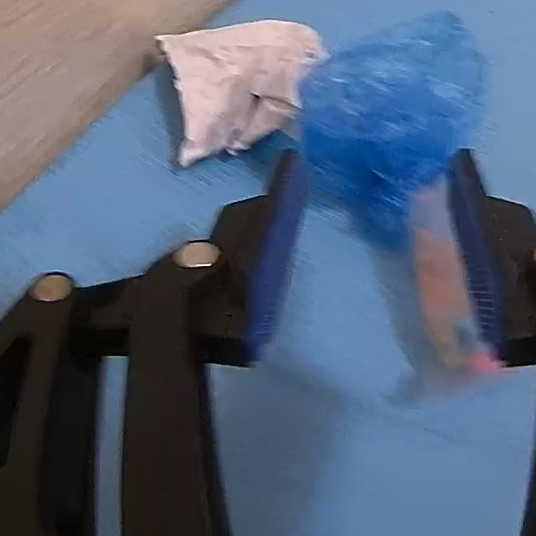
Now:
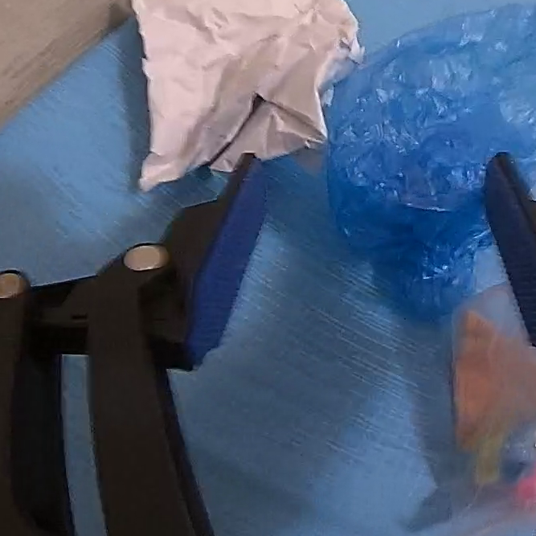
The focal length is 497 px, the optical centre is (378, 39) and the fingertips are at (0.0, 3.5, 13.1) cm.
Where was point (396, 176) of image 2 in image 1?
[349, 130]
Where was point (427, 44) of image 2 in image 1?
[367, 48]
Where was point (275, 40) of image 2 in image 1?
[264, 58]
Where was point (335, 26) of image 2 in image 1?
[305, 44]
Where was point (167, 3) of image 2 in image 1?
[186, 45]
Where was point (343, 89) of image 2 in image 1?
[309, 78]
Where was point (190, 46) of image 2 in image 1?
[205, 70]
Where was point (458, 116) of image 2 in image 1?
[398, 94]
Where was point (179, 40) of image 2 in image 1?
[197, 67]
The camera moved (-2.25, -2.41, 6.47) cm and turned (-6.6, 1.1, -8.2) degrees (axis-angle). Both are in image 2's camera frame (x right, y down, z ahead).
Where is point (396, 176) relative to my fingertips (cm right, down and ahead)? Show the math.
Match in image 1: (349, 130)
Lens distortion: small
With the camera's turn undone = (349, 130) rotated by (6.6, -1.1, 8.2) degrees = (331, 66)
Parallax in y = 66 - 176 = -110 px
Pixels from centre = 66 - 39 = 27 px
Depth = (focal length * move down - pixels from centre * move ahead) / parallax = (497 * (-2.41) - 27 * 6.47) / (-110) = (-1197.77 - 174.69) / (-110) = -1372.46 / (-110) = 12.5 cm
Right of the camera = (x - centre x) * depth / focal length = (396 - 378) * 12.5 / 497 = 0.5 cm
Down from the camera = (y - centre y) * depth / focal length = (176 - 39) * 12.5 / 497 = 3.4 cm
Offset = (right, down, depth) - fingertips = (0.5, 3.4, 12.5) - (0.0, 3.5, 13.1) = (0.5, -0.1, -0.6) cm
Would the fingertips close on that exact spot? yes
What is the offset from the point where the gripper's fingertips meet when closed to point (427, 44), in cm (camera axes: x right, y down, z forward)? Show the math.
Match in image 1: (367, 48)
Lens distortion: small
With the camera's turn undone = (367, 48) rotated by (6.6, -1.1, 8.2) degrees = (360, -12)
Parallax in x = 360 - 427 = -67 px
Pixels from centre = 360 - 378 = -18 px
Depth = (focal length * move right - pixels from centre * move ahead) / parallax = (497 * (-2.25) - (-18) * 6.47) / (-67) = (-1118.25 - (-116.46)) / (-67) = -1001.79 / (-67) = 15.0 cm
Right of the camera = (x - centre x) * depth / focal length = (427 - 378) * 15.0 / 497 = 1.5 cm
Down from the camera = (y - centre y) * depth / focal length = (44 - 39) * 15.0 / 497 = 0.2 cm
Offset = (right, down, depth) - fingertips = (1.5, 0.2, 15.0) - (0.0, 3.5, 13.1) = (1.5, -3.3, 1.9) cm
Would the fingertips close on that exact spot? no
